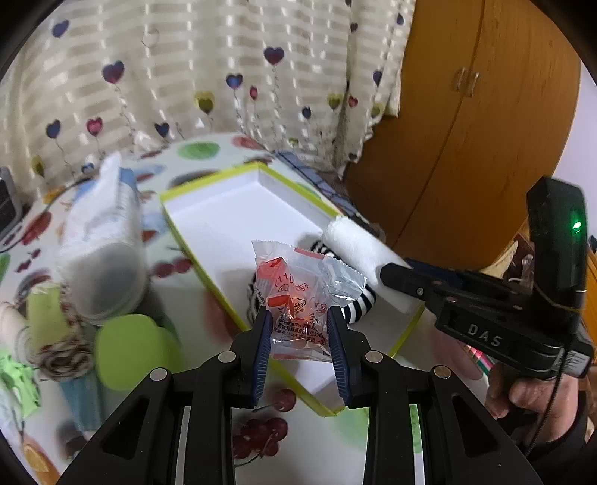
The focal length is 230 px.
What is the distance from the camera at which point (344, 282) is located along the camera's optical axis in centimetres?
12.5

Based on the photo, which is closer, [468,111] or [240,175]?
[240,175]

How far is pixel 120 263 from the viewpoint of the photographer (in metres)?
0.13

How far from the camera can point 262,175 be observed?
31.6 cm

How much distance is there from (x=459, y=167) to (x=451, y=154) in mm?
56

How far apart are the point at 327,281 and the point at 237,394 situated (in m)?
0.08

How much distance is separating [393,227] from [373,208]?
0.13m

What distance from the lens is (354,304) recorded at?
7.08 inches

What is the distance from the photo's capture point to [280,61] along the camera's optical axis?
515 millimetres

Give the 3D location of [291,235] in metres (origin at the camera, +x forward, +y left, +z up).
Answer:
(0.264, 0.007, 0.021)

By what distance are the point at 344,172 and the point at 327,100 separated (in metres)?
0.42

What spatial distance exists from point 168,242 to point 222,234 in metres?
0.06

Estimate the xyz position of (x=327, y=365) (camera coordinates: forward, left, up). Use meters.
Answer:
(0.168, -0.024, -0.090)

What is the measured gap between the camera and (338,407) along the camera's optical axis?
11.9 centimetres

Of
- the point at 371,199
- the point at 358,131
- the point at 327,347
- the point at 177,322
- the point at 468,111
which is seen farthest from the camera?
the point at 371,199

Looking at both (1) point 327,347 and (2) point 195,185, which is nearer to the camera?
(1) point 327,347

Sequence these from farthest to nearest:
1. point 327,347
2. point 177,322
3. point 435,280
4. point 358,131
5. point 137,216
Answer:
point 358,131 → point 137,216 → point 177,322 → point 435,280 → point 327,347

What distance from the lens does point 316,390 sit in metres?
0.15

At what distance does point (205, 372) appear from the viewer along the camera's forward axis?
0.07 m

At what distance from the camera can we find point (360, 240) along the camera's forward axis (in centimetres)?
18.5

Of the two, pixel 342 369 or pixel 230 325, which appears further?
pixel 230 325

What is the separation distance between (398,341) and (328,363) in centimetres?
5.9

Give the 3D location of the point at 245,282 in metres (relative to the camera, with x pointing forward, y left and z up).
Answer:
(0.211, 0.049, -0.027)
